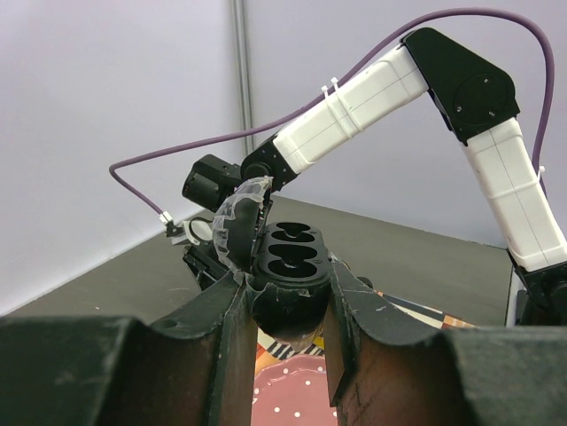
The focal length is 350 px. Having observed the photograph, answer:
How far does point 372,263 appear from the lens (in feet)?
2.240

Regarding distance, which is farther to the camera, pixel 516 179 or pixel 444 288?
pixel 444 288

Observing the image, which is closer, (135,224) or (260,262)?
(260,262)

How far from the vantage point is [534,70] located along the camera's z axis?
0.624 metres

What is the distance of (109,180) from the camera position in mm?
722

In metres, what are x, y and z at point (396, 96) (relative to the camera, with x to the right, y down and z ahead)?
(0.116, -0.126, 0.370)

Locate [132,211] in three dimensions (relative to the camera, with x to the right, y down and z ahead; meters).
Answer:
(-0.353, -0.004, 0.783)

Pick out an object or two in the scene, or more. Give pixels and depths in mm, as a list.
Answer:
- charging case (288, 257): 124 mm

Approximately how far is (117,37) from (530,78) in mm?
787

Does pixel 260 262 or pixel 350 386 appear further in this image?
pixel 260 262

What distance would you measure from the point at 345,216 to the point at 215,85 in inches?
18.89

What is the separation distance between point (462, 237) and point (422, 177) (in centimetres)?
16.8

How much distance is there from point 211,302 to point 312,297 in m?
0.029

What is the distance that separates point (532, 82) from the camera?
0.632 m

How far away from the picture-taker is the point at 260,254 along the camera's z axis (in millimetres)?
118

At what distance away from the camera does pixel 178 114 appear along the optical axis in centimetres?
83.1

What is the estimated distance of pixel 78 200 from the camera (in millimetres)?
675

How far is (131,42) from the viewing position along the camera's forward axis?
69.3 cm
